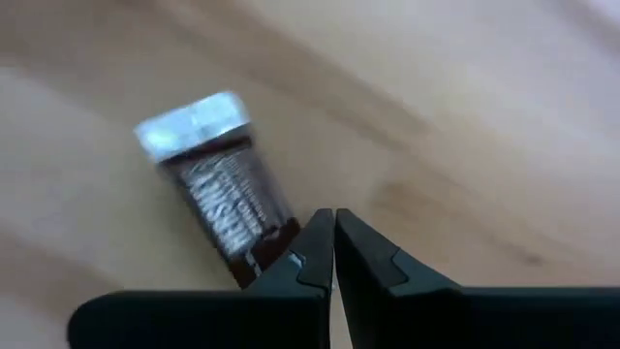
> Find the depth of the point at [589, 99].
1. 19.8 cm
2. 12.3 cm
2.
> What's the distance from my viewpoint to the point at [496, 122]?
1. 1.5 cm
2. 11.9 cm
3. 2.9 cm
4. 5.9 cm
2.
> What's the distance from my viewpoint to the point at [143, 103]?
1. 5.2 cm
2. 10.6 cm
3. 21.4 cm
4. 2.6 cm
2.
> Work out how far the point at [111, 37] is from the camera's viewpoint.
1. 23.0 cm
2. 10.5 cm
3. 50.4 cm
2.
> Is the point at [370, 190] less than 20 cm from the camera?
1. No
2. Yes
2.
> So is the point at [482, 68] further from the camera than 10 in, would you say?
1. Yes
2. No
2.
